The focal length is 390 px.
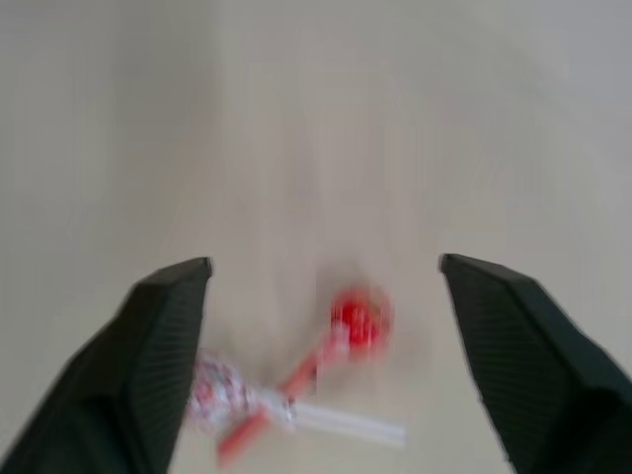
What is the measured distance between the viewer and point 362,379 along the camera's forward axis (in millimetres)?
156

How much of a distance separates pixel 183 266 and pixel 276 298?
0.08 m

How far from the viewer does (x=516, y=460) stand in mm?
69

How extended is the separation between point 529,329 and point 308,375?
10.8 cm

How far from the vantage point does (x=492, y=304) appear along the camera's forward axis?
7.7cm

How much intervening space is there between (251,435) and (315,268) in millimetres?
72

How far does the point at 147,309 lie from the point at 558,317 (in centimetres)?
7.2

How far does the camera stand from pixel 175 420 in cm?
7.5

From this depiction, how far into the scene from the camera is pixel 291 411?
152 millimetres

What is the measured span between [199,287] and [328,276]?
0.290ft

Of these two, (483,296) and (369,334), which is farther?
(369,334)

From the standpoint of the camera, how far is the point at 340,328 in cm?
16.5

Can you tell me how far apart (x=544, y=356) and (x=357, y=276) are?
112 mm

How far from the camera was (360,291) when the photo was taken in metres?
0.17

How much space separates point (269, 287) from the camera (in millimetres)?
170

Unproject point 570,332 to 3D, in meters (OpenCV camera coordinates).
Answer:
(0.043, 0.016, 0.064)

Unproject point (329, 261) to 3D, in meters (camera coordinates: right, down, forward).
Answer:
(0.009, 0.011, 0.177)

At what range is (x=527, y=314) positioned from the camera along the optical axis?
0.220 ft

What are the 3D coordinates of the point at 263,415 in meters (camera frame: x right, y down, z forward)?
(-0.018, 0.070, 0.151)
